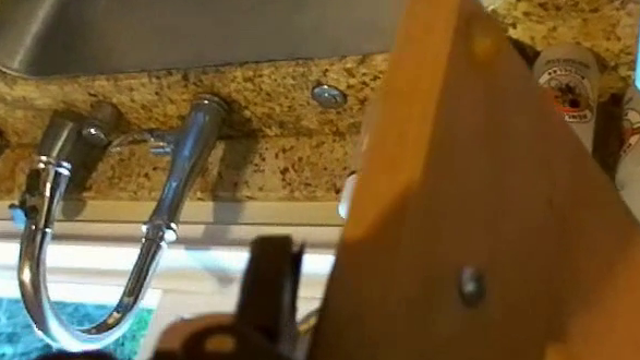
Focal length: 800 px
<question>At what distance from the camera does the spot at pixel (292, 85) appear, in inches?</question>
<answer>about 42.9 inches</answer>
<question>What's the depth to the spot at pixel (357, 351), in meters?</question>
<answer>about 0.144 meters</answer>
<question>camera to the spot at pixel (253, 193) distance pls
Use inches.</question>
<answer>about 45.8 inches</answer>
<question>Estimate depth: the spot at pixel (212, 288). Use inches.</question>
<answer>about 47.0 inches</answer>
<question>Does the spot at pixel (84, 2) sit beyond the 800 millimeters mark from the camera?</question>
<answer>yes</answer>
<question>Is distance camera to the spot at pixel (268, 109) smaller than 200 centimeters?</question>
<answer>yes</answer>
